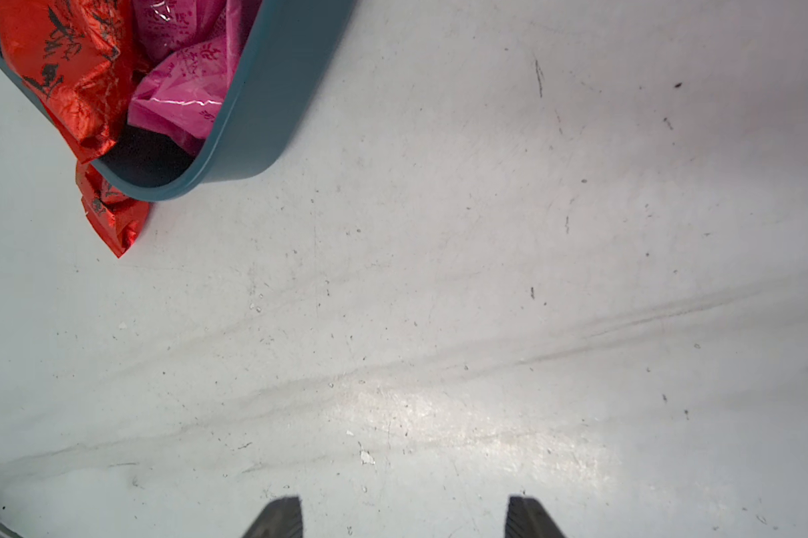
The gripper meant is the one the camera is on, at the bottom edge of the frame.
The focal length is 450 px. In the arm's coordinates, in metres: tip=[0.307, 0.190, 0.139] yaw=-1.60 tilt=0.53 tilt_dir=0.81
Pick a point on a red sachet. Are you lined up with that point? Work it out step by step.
Red sachet: pixel (66, 32)
Where the gripper would land: (517, 357)
Error right in the picture: about -0.175 m
Error up in the picture: about 0.129 m
Picture right, in the arm's axes = (cos(yaw), sin(yaw)) = (cos(-1.60), sin(-1.60)) = (-0.029, -1.000)
Picture up, in the arm's axes = (-sin(yaw), cos(yaw)) = (1.000, -0.029)
Move = error right * picture right + error up * picture up = -0.175 * (-0.029, -1.000) + 0.129 * (1.000, -0.029) = (0.134, 0.171) m
New position = tip + move = (0.307, 0.190) + (0.134, 0.171) = (0.441, 0.361) m
Length of the move = sqrt(0.134^2 + 0.171^2) = 0.217 m
Lined up (within 0.02 m)? 0.217 >= 0.02, so no
